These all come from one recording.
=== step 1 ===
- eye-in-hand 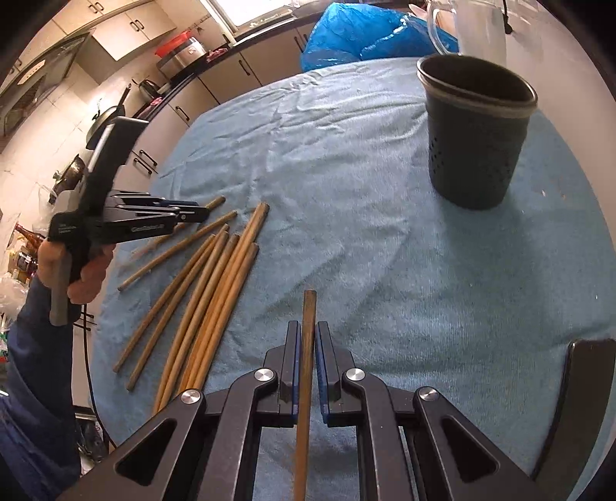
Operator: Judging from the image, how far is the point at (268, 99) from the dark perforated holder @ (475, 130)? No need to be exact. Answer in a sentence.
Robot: Taking depth into account, the point at (268, 99) and the dark perforated holder @ (475, 130) are 39 cm apart.
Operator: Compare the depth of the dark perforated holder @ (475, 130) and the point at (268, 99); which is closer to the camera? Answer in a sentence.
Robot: Between the dark perforated holder @ (475, 130) and the point at (268, 99), the one closer to the camera is the dark perforated holder @ (475, 130).
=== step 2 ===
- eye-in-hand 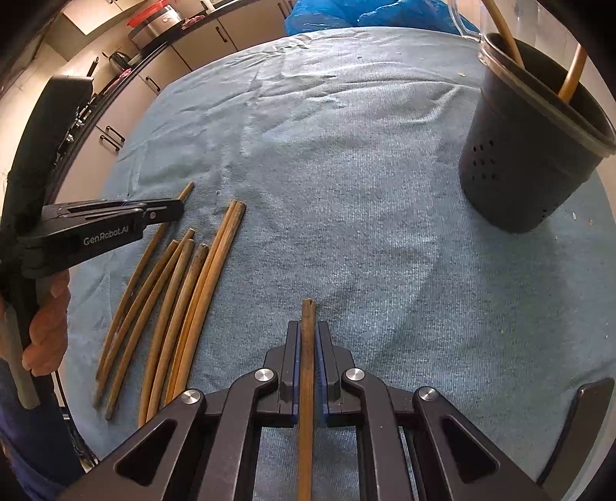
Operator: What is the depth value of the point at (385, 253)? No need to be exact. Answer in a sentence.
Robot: The camera sees the point at (385, 253) at a depth of 13 cm.
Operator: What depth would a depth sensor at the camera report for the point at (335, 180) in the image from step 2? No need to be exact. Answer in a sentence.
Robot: The point at (335, 180) in the image from step 2 sits 15 cm from the camera.
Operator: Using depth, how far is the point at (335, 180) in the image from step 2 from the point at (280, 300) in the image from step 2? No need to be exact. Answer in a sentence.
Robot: A string stretched from the point at (335, 180) in the image from step 2 to the point at (280, 300) in the image from step 2 would measure 9 cm.
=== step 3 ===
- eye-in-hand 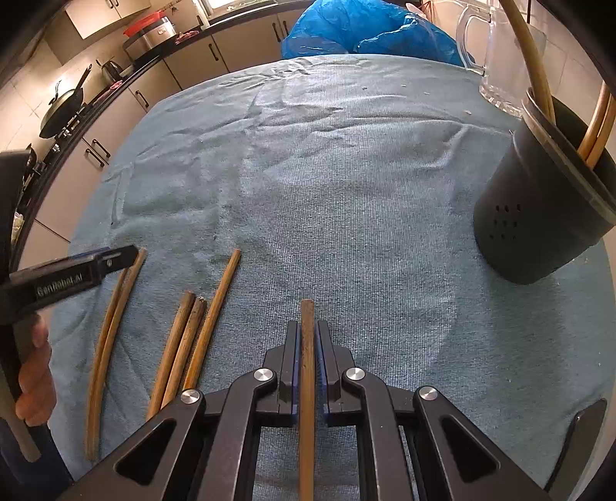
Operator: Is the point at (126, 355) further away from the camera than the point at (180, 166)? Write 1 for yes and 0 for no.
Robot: 0
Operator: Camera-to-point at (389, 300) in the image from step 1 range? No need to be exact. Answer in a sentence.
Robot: Looking through the camera, the point at (389, 300) in the image from step 1 is about 15 cm away.
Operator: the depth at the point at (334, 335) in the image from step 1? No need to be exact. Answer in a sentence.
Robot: Measured from the camera, the point at (334, 335) in the image from step 1 is 15 cm away.
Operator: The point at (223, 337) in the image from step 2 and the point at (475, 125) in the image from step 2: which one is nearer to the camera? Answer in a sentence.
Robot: Of the point at (223, 337) in the image from step 2 and the point at (475, 125) in the image from step 2, the camera is closer to the point at (475, 125) in the image from step 2.
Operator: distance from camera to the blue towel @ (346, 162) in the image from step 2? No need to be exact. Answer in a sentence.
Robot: Looking through the camera, the blue towel @ (346, 162) in the image from step 2 is about 15 cm away.
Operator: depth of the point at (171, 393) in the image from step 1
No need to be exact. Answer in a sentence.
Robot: By my estimate, the point at (171, 393) in the image from step 1 is 18 cm from the camera.
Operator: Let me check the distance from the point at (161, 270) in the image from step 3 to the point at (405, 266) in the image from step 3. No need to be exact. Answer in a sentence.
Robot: Taking depth into account, the point at (161, 270) in the image from step 3 and the point at (405, 266) in the image from step 3 are 18 cm apart.
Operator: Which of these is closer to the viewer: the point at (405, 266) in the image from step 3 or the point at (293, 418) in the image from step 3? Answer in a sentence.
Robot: For the point at (405, 266) in the image from step 3 versus the point at (293, 418) in the image from step 3, closer to the camera is the point at (293, 418) in the image from step 3.
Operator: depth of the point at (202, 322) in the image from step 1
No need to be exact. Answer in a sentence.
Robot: Relative to the camera, the point at (202, 322) in the image from step 1 sits at a depth of 20 cm.
